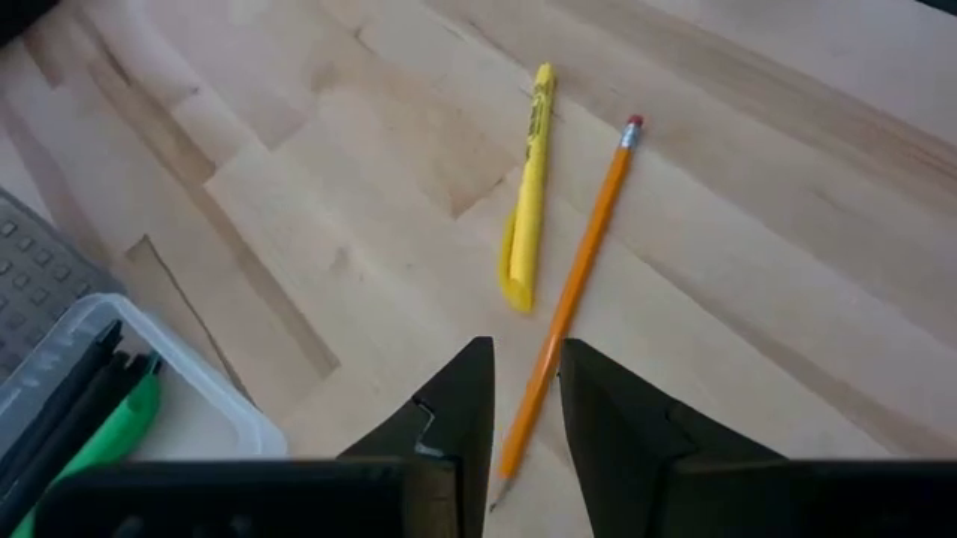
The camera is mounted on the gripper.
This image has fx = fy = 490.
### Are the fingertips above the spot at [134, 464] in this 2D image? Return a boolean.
true

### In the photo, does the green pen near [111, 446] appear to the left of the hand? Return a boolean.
true

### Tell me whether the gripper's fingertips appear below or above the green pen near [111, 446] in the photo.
above

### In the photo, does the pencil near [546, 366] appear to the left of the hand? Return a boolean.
false

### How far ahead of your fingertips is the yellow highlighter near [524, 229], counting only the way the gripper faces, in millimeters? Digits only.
129

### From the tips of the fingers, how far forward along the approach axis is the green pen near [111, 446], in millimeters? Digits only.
84

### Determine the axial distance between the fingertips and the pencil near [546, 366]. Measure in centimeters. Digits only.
9.0

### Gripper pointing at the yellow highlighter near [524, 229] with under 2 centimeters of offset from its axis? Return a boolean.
true

